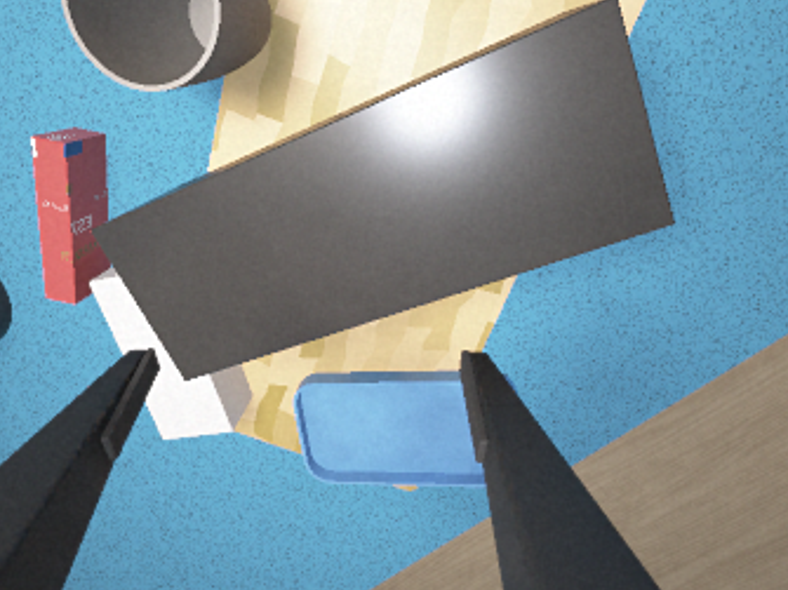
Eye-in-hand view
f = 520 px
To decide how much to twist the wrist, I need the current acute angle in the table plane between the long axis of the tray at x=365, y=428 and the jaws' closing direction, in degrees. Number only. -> 7
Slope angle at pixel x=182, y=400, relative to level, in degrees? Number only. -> 0
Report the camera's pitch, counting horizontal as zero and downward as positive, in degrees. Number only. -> 64
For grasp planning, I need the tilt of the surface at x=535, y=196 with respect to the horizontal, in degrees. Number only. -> 0
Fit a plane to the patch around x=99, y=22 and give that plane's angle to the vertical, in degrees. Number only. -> 1
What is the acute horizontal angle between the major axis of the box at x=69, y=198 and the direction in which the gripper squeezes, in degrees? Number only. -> 81
